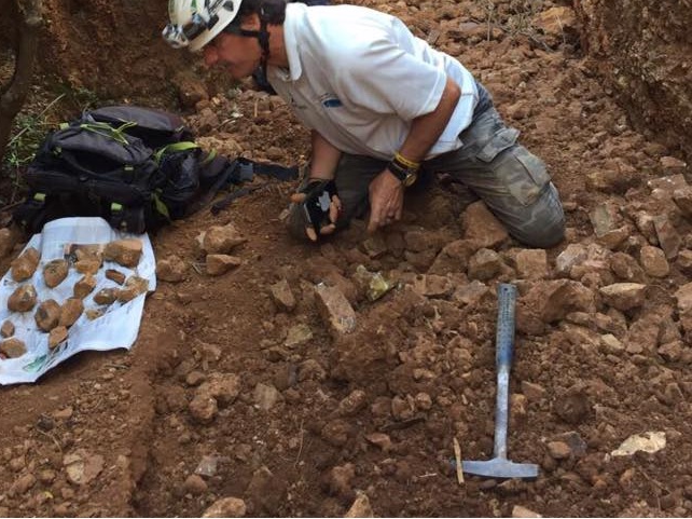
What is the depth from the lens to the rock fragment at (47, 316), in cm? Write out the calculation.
Edges: (48, 299), (48, 332)
True span across the line of sight ~ 12.8 cm
Apparent span = 332 - 299 = 33 px
Focal length ~ 860 px
Distance = focal length * true span / apparent span = 860 * 12.8 / 33 = 333.6 cm
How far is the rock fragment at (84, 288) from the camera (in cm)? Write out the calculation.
Edges: (94, 276), (73, 297)
True span across the line of sight ~ 12.0 cm
Apparent span = sqrt((94 - 73)**2 + (297 - 276)**2) = 30 px
Distance = focal length * true span / apparent span = 860 * 12.0 / 30 = 344.0 cm
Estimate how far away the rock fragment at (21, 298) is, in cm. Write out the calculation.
Edges: (7, 301), (36, 301)
True span across the line of sight ~ 11.3 cm
Apparent span = 36 - 7 = 29 px
Distance = focal length * true span / apparent span = 860 * 11.3 / 29 = 335.1 cm
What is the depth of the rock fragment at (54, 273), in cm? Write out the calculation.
Edges: (55, 259), (55, 287)
True span across the line of sight ~ 11.3 cm
Apparent span = 287 - 259 = 28 px
Distance = focal length * true span / apparent span = 860 * 11.3 / 28 = 347.1 cm
